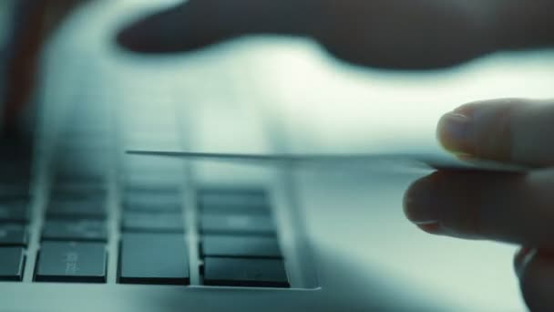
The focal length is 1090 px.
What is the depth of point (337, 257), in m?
0.229
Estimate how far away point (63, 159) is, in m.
0.259
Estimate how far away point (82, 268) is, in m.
0.205
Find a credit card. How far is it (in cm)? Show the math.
Position in the image: (351, 161)
Edges: (127, 152), (531, 169)
Size in the image = √((531 - 127)² + (169 - 152)²) = 404 px
Actual size ≈ 7.6 cm
Distance from the camera = focal length · actual size / size in the image = 1090 · 7.6 / 404 = 20.5 cm
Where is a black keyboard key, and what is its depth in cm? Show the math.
Position in the image: (245, 272)
Edges: (204, 270), (286, 275)
Size in the image = √((286 - 204)² + (275 - 270)²) = 82 px
Actual size ≈ 1.6 cm
Distance from the camera = focal length · actual size / size in the image = 1090 · 1.6 / 82 = 21.3 cm
